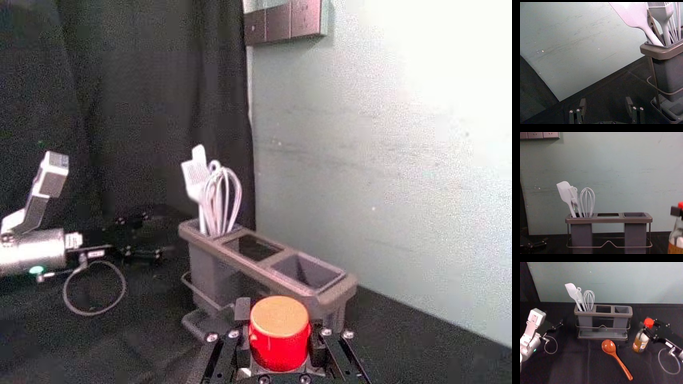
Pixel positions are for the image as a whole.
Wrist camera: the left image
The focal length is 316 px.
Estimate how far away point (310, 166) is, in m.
0.936
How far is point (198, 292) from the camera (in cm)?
42.2
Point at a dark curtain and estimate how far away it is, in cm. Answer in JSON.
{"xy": [152, 104], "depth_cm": 88.7}
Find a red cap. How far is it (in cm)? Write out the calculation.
Pixel: (279, 335)
Endpoints: (249, 333), (310, 333)
Apparent size = 310 - 249 = 61 px
Actual size ~ 2.5 cm
Depth = focal length * actual size / apparent size = 316 * 2.5 / 61 = 13.0 cm
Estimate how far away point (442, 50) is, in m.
0.645
